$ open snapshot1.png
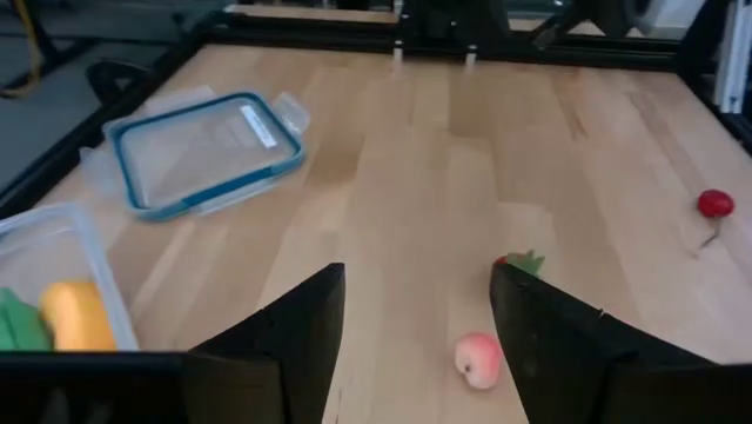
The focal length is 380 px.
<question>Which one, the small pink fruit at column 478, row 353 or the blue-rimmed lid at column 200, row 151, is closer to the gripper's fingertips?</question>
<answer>the small pink fruit</answer>
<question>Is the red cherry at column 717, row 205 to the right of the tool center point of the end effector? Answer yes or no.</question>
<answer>yes</answer>
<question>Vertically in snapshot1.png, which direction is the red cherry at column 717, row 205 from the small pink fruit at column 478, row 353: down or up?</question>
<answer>up</answer>
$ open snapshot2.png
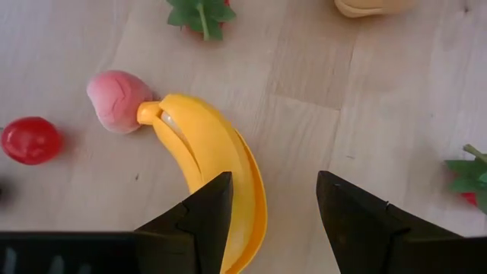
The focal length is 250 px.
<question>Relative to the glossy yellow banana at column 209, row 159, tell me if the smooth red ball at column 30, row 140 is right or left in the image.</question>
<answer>left</answer>
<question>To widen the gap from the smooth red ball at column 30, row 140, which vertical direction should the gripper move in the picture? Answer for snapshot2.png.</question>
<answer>down</answer>
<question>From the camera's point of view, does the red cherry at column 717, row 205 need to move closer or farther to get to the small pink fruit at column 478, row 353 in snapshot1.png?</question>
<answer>closer</answer>
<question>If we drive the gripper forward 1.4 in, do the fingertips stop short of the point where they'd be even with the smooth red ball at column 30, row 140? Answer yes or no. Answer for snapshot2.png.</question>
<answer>no</answer>
